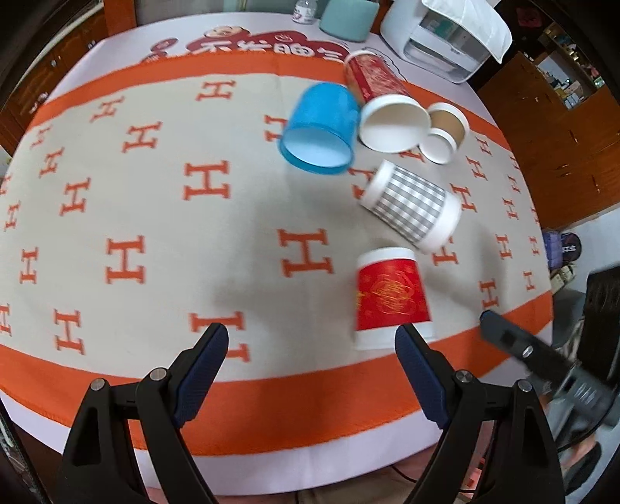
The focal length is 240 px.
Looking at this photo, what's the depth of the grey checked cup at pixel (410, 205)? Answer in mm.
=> 204 mm.
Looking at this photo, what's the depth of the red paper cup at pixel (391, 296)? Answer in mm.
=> 175 mm.
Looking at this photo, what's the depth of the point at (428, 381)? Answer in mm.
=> 77 mm.
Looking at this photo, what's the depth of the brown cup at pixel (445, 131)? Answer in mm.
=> 258 mm.
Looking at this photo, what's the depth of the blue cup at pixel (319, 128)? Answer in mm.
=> 192 mm.
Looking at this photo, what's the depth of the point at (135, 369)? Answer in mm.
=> 162 mm.
